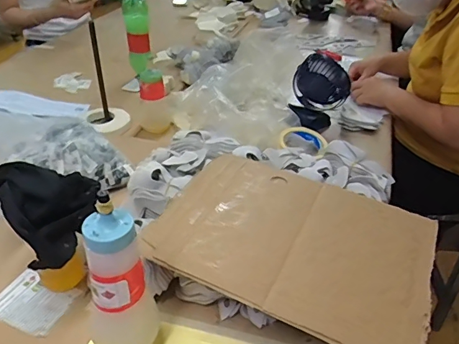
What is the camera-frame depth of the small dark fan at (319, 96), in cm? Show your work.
Edges: (340, 63), (300, 124)
Physical span across the view: about 15.6 cm
Apparent span = sqrt((340 - 300)^2 + (124 - 63)^2) = 73 px
Focal length: about 440 px
Depth = focal length * physical span / apparent span = 440 * 15.6 / 73 = 94.0 cm
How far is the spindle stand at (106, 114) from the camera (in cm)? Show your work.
Edges: (88, 22), (127, 124)
Physical span across the view: about 22.5 cm
Apparent span = sqrt((127 - 88)^2 + (124 - 22)^2) = 109 px
Depth = focal length * physical span / apparent span = 440 * 22.5 / 109 = 90.8 cm
